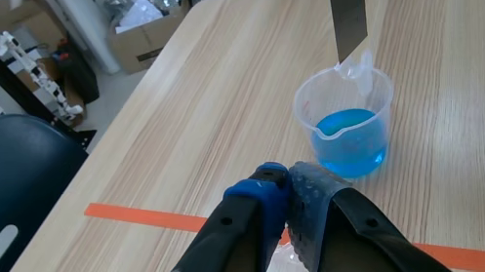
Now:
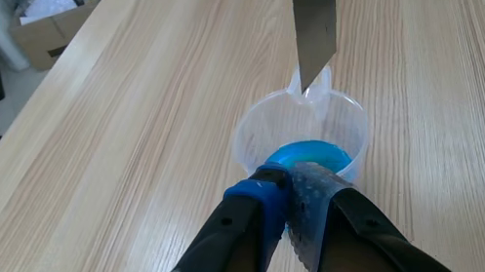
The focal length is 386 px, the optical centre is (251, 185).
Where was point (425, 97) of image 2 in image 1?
[456, 78]
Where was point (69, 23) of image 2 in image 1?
[156, 31]
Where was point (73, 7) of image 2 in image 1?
[160, 17]
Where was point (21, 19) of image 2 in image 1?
[117, 29]
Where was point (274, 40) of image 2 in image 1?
[333, 35]
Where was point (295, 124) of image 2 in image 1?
[341, 95]
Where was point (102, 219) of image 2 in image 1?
[193, 169]
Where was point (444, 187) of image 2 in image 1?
[461, 145]
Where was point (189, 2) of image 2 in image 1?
[263, 7]
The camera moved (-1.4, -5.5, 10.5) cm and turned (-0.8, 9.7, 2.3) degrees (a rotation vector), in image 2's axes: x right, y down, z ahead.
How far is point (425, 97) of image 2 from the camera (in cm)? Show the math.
Same point in image 1: (456, 78)
Lens distortion: small
Corrected for the turn = (456, 78) rotated by (0.8, -9.7, -2.3) degrees = (375, 73)
Shift in x = 375 - 425 = -50 px
Pixels from centre = 375 - 251 = 124 px
Depth = (focal length * move right - pixels from centre * move ahead) / shift = (386 * (-1.4) - 124 * 10.5) / (-50) = (-540.4 - 1302) / (-50) = -1842.4 / (-50) = 36.8 cm
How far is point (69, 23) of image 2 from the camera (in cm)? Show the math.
Same point in image 1: (156, 31)
Lens distortion: small
Corrected for the turn = (156, 31) rotated by (0.8, -9.7, -2.3) degrees = (75, 21)
Shift in x = 75 - 69 = 6 px, too small to triangulate
Estimated depth ≈ 189.6 cm
